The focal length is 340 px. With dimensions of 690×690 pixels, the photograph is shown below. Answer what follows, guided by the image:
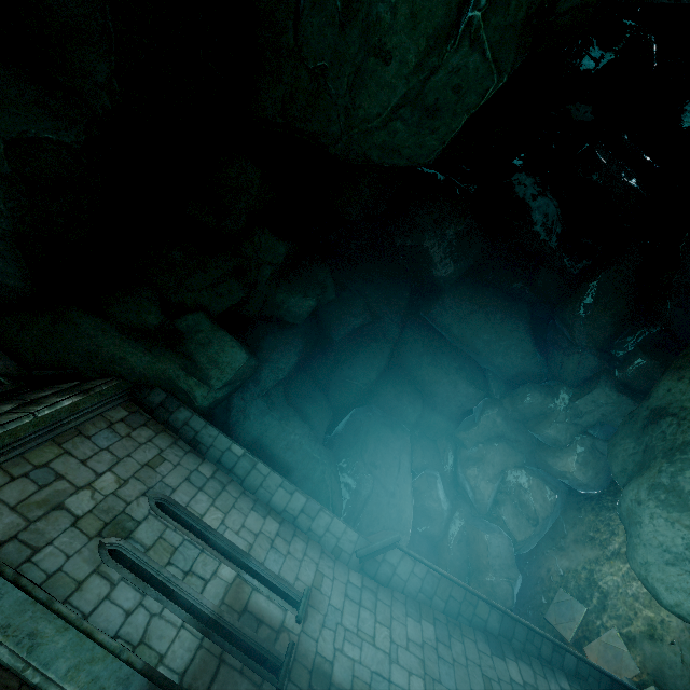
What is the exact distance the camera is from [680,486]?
5.20 meters

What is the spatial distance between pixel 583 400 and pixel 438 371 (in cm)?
539

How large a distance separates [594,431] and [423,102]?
43.6 feet

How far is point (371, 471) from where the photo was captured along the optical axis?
11516 mm

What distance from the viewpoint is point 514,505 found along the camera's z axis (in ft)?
45.2

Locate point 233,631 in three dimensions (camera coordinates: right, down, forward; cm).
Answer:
(-158, 404, 488)

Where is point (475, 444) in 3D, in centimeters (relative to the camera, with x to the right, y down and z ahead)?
(556, 423, 1463)

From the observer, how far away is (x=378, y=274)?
44.9 ft

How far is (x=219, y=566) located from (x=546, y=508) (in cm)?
1288

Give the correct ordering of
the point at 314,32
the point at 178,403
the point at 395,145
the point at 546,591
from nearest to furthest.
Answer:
the point at 314,32 < the point at 395,145 < the point at 178,403 < the point at 546,591

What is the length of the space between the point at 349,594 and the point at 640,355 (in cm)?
1292

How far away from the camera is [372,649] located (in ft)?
19.0

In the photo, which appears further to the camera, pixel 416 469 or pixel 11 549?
pixel 416 469

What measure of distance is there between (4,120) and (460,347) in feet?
48.0

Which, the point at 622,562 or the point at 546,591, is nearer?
the point at 622,562

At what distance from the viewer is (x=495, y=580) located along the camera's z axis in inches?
486

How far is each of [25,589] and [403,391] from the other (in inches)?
495

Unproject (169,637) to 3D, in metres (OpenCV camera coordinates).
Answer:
(-2.21, 3.70, 4.36)

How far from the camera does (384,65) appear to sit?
5391 millimetres

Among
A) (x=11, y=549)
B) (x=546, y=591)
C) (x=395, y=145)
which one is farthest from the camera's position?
(x=546, y=591)

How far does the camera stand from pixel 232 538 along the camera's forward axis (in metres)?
5.95

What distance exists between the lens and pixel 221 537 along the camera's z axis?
5828 millimetres

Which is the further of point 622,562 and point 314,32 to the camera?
point 622,562
